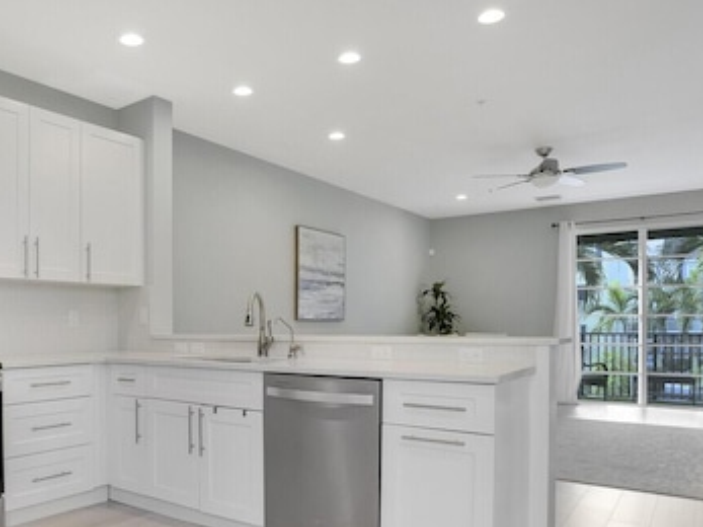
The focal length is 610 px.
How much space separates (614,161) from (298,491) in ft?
17.7

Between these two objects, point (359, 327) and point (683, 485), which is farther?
point (359, 327)

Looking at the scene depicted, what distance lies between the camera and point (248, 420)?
2.98 meters

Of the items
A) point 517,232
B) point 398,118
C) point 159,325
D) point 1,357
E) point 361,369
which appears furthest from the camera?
point 517,232

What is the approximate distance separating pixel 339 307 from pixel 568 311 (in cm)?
348

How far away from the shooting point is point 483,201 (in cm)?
890

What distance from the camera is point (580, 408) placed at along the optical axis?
8.40m

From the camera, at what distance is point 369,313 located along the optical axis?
8.22 metres

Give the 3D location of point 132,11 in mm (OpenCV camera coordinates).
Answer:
(-1149, -1309, 3163)

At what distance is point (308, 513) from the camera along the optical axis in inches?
109

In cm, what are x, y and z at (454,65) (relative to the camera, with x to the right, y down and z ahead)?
(61, -123, 422)

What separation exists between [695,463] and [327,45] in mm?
4292

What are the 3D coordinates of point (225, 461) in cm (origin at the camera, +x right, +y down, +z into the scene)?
(-66, 104, 304)

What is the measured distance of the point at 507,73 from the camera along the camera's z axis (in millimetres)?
4412

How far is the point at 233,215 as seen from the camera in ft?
18.7

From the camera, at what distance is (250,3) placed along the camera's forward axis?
10.5 ft

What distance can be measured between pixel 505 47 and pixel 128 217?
8.55 ft

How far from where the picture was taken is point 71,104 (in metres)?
4.17

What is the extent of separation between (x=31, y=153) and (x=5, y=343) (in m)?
1.21

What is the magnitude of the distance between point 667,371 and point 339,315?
4498 mm

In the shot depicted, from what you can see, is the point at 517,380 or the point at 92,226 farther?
the point at 92,226

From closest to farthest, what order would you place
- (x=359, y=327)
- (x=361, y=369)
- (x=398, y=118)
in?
(x=361, y=369) < (x=398, y=118) < (x=359, y=327)

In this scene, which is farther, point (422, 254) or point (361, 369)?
point (422, 254)
